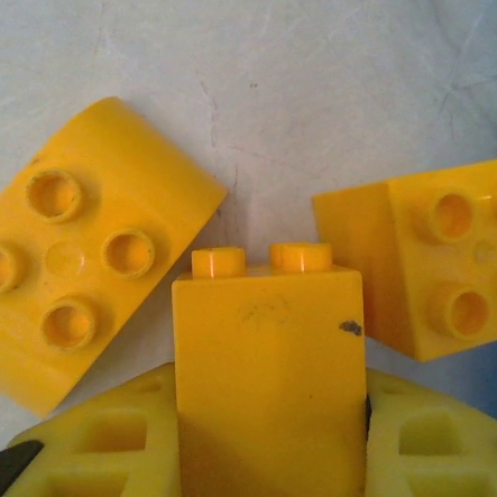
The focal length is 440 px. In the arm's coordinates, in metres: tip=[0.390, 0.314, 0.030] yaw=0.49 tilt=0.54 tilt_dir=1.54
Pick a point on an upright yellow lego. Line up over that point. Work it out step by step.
Upright yellow lego: pixel (269, 340)
Spot straight below the gripper: (271, 395)
Offset right in the picture ≈ -0.007 m
Offset up in the picture ≈ 0.017 m
Picture right, in the arm's axes = (cos(yaw), sin(yaw)) = (cos(0.49), sin(0.49)) = (0.882, 0.471)
Picture up, in the arm's axes = (-sin(yaw), cos(yaw)) = (-0.471, 0.882)
Move = offset right · picture right + offset up · picture up = -0.007 · (0.882, 0.471) + 0.017 · (-0.471, 0.882) = (-0.014, 0.012) m
Goal = tip + move = (0.390, 0.314) + (-0.014, 0.012) = (0.376, 0.326) m
Distance to move = √((-0.014)² + 0.012²) = 0.018 m
Already lined up (within 0.02 m)? 0.018 < 0.02, so yes
